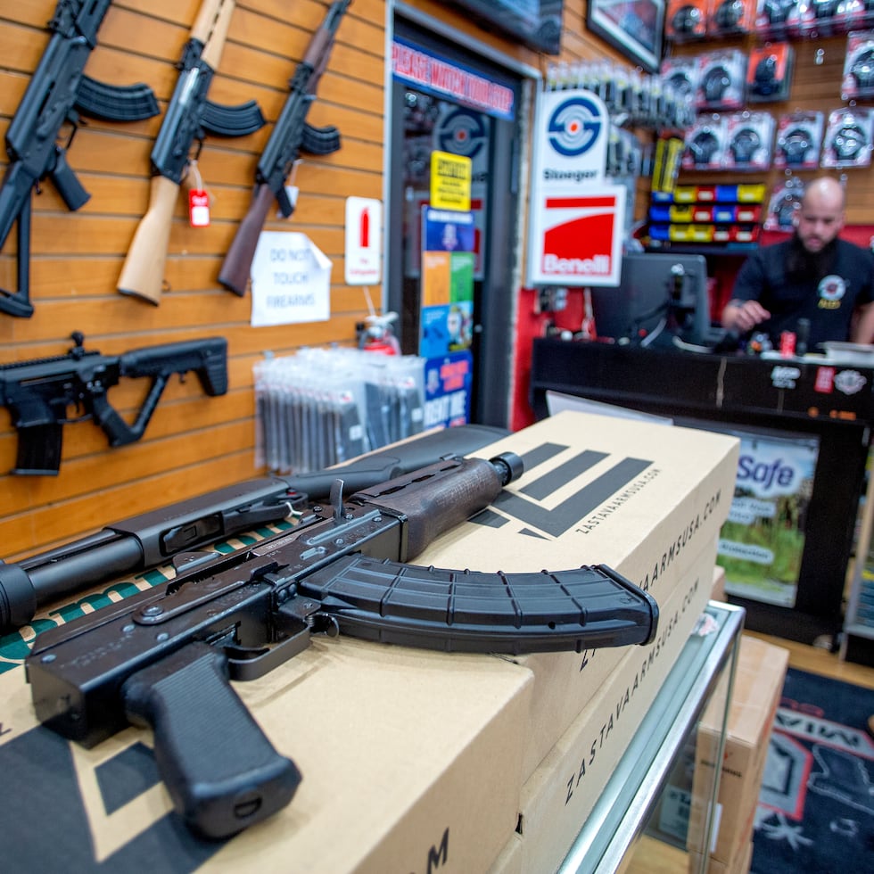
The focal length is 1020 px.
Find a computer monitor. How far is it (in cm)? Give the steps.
Pixel: (655, 300)
Edges: (592, 312), (706, 292)
Span in pixels = √((706 − 592)² + (312 − 292)²) = 116 px
Actual span ≈ 41.9 cm
Depth = focal length × actual span ÷ span in pixels = 1020 × 41.9 ÷ 116 = 368.4 cm
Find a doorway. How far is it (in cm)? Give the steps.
Pixel: (490, 139)
Edges: (436, 36), (479, 421)
Span in pixels = √((479 − 436)² + (421 − 36)²) = 387 px
Actual span ≈ 137.9 cm
Depth = focal length × actual span ÷ span in pixels = 1020 × 137.9 ÷ 387 = 363.5 cm
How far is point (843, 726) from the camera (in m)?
2.826
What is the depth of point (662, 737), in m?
1.757
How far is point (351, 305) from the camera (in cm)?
283.9
